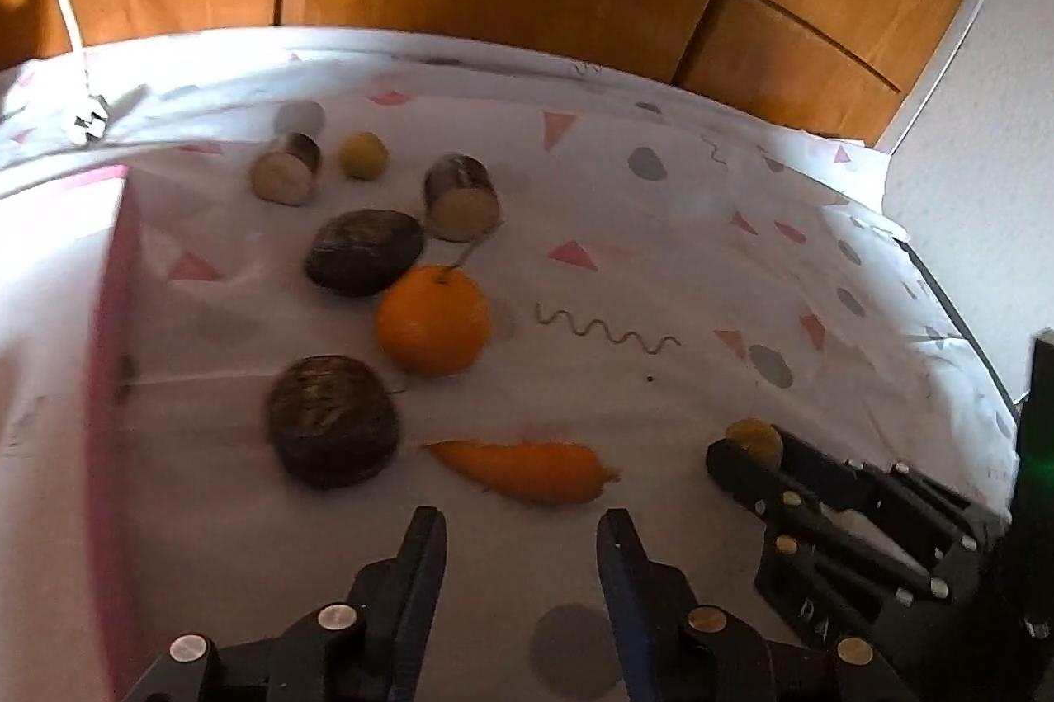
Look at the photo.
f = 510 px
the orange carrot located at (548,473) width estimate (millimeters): 18
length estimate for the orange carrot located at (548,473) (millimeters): 55
